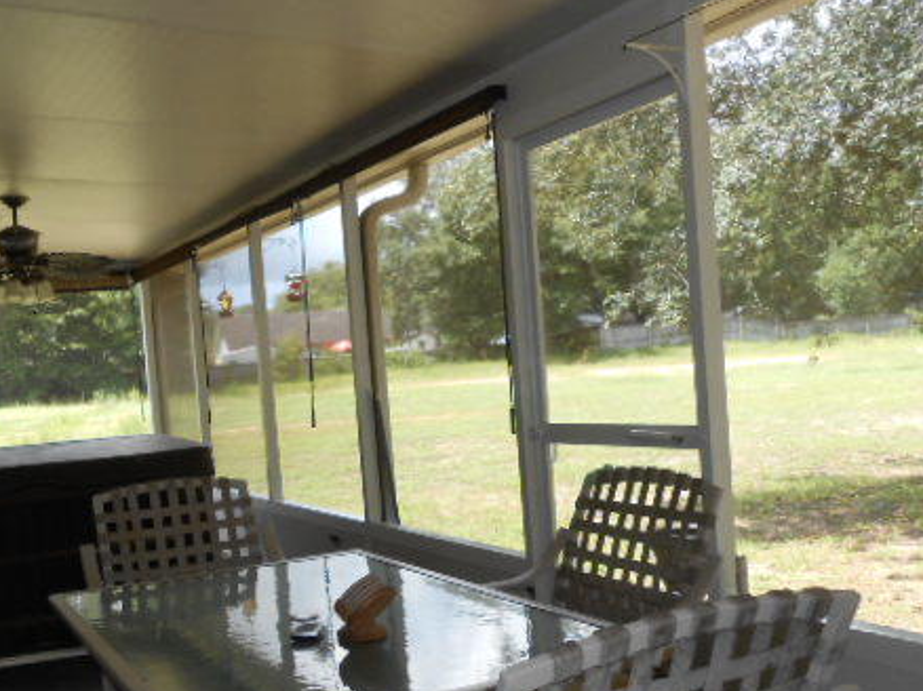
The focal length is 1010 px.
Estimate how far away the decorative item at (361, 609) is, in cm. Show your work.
Endpoints: (366, 575), (366, 643)
Physical size: about 14.9 cm
Size in the image = 643 - 575 = 68 px
Distance = focal length * physical size / size in the image = 1010 * 14.9 / 68 = 221.3 cm
